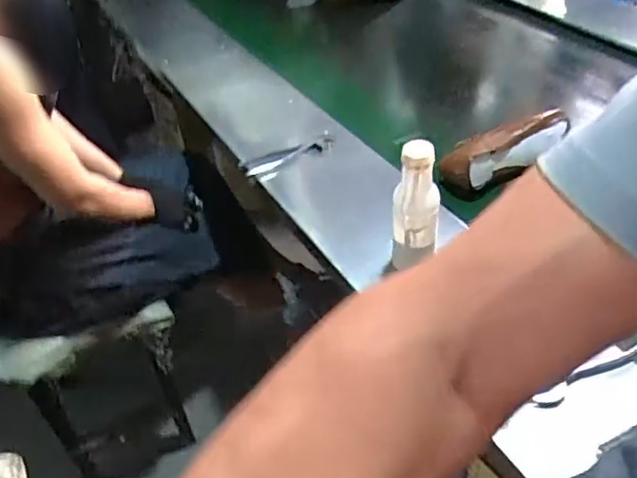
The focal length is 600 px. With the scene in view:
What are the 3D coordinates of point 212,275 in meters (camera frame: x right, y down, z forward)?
(-0.243, 0.083, 1.378)

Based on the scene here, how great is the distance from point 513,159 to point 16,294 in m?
0.914

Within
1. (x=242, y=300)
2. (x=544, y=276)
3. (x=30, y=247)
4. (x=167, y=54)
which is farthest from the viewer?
(x=167, y=54)

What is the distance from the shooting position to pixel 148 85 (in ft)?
6.547

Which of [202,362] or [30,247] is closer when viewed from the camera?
[30,247]

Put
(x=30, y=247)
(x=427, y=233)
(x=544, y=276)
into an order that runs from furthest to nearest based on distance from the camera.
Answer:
(x=30, y=247)
(x=427, y=233)
(x=544, y=276)

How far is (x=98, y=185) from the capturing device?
3.377 ft

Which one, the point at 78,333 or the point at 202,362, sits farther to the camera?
the point at 202,362

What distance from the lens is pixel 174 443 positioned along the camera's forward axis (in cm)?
145.2

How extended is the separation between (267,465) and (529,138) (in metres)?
0.987

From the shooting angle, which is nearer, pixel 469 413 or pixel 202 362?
pixel 469 413

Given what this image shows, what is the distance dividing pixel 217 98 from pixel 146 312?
31.89 inches

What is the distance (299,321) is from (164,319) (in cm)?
47.9

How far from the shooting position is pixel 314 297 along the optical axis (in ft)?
5.045

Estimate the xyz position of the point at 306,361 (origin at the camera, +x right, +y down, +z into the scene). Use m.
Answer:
(-0.005, 0.050, 0.243)

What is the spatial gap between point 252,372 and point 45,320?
1.979 ft

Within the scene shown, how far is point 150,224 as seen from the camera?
119.6cm

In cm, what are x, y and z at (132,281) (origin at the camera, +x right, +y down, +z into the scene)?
(-36.2, 8.2, 116.7)

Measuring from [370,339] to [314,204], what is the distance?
837 mm

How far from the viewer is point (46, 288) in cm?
107.5

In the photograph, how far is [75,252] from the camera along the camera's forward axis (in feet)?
3.513

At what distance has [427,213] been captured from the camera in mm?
816

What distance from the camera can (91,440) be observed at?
131.7 cm
